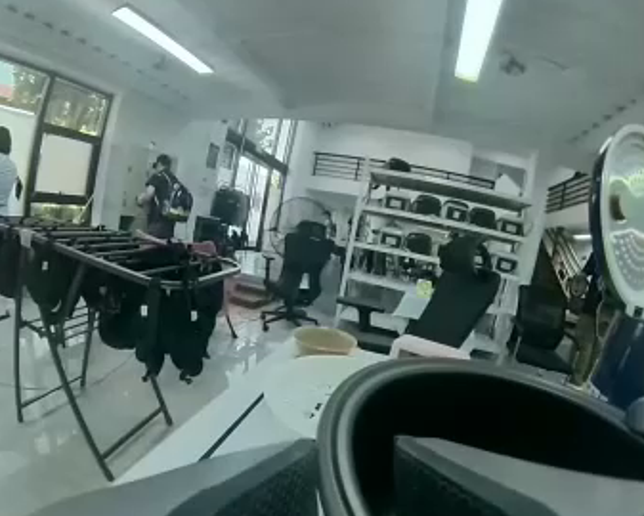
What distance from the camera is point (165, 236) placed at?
3322 millimetres

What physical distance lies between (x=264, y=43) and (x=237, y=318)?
2.839 m

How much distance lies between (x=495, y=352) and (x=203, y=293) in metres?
3.100

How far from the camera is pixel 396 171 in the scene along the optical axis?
3.187 m

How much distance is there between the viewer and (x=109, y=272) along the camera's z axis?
734mm

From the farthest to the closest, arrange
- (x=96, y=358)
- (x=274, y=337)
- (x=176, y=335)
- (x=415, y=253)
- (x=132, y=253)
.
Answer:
1. (x=415, y=253)
2. (x=274, y=337)
3. (x=96, y=358)
4. (x=132, y=253)
5. (x=176, y=335)

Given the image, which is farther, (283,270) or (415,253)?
(415,253)

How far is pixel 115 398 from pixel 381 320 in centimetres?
269.2

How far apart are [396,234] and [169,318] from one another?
9.388 ft

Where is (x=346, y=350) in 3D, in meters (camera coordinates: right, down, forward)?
(0.044, 0.172, 0.513)

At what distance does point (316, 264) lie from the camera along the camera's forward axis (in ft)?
9.219

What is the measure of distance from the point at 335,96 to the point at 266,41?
3.961ft

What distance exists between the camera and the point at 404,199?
3.167m

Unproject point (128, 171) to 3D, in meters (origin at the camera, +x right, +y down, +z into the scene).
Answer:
(-2.449, -1.152, 3.379)

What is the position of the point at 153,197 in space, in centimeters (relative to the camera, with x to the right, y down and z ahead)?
(-199.5, -74.9, 326.5)

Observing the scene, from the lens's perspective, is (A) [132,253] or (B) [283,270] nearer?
(A) [132,253]

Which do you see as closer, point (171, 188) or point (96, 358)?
point (96, 358)

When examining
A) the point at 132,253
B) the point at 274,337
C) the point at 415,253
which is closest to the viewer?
the point at 132,253

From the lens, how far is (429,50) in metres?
2.257

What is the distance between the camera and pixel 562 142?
288.0 cm

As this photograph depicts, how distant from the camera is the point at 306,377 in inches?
16.02

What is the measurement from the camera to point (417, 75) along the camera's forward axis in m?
2.693

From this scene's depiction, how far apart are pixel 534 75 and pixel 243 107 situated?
3.631 metres
